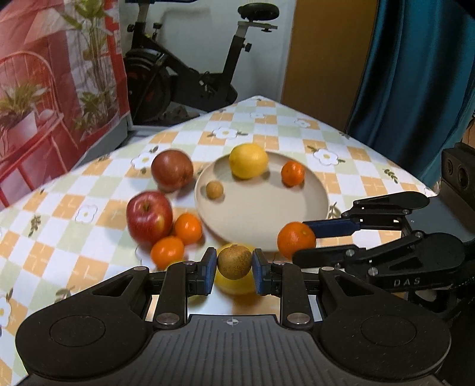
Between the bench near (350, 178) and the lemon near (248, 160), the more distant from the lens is the bench.
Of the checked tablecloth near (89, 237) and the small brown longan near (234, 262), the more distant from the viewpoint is the checked tablecloth.
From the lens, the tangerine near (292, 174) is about 33.3cm away.
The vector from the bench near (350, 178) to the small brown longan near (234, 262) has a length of 32.5cm.
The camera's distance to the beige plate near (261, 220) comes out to 30.8cm.
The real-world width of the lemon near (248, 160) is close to 6.3cm.
